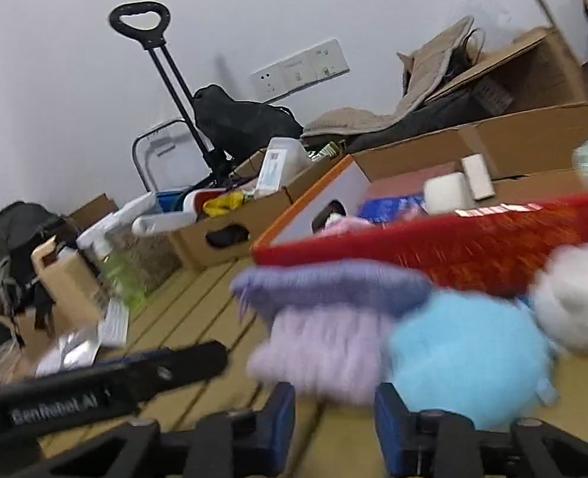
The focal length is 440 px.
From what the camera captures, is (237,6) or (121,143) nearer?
(237,6)

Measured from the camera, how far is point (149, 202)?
655mm

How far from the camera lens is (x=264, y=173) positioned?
0.53 meters

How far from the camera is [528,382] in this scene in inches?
7.14

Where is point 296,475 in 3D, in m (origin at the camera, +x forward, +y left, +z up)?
(0.215, 0.001, -0.126)

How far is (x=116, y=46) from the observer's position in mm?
1219

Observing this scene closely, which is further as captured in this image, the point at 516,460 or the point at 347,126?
the point at 347,126

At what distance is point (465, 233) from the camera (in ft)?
0.83

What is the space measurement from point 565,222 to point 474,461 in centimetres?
19.6

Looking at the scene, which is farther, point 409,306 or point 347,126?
point 347,126

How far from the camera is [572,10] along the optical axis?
0.73m

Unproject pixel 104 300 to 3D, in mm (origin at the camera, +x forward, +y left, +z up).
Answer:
(641, 296, -88)

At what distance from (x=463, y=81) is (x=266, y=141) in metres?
0.48

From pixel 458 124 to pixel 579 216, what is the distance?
0.30m

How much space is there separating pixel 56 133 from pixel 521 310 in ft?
5.53

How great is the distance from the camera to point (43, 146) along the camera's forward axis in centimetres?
152.7

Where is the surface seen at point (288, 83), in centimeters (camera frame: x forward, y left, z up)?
(109.2, 1.8, 40.1)

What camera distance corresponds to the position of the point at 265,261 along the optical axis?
344mm

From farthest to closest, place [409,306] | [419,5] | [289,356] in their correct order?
1. [419,5]
2. [289,356]
3. [409,306]

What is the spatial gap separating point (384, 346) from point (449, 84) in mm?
455

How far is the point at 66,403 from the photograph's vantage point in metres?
0.14

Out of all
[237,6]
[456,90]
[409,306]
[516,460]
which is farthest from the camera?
[237,6]

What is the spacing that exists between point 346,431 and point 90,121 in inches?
57.86
